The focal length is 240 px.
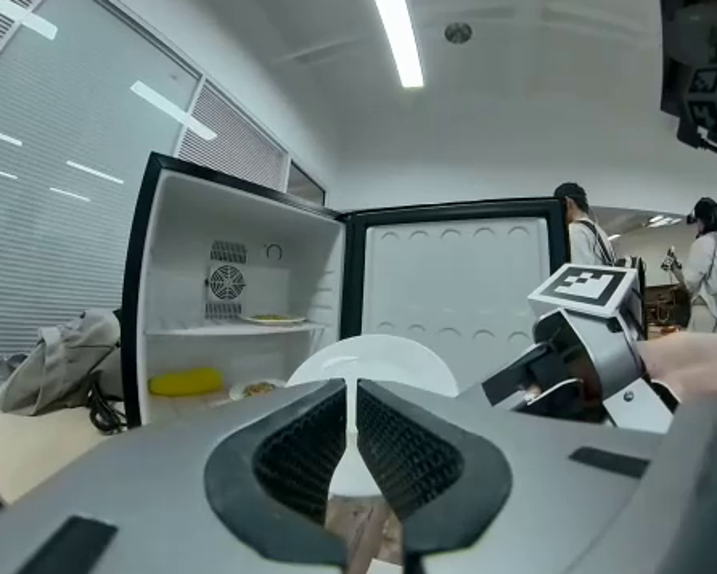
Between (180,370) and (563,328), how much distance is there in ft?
2.098

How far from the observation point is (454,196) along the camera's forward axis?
8.361ft

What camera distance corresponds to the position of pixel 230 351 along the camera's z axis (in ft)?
1.809

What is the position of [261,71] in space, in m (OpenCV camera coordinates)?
(-0.899, -1.984, 1.639)

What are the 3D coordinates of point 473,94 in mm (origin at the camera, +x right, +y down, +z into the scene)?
(1480, -2369, 2331)

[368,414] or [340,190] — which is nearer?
[368,414]

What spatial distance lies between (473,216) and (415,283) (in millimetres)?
164

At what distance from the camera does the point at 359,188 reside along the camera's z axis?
300.7 centimetres

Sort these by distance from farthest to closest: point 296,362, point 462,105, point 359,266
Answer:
point 462,105, point 296,362, point 359,266

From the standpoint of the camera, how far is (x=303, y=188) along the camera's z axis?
2.656 meters

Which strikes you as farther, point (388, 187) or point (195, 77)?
point (388, 187)

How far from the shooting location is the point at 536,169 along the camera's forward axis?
7.164 ft

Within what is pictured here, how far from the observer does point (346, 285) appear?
51.7cm

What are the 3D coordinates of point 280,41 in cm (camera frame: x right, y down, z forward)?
(-79.5, -252.4, 169.6)

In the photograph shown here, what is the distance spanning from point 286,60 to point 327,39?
0.485 metres

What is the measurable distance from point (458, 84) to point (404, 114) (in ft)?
2.655

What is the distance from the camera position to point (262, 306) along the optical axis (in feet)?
2.008

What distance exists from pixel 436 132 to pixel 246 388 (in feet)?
10.561

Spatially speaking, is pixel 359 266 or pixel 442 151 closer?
pixel 359 266

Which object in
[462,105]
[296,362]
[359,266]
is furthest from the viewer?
[462,105]

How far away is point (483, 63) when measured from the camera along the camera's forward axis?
6.134 ft

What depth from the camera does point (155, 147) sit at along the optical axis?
98.2 cm

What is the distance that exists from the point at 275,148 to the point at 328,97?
4.367 ft
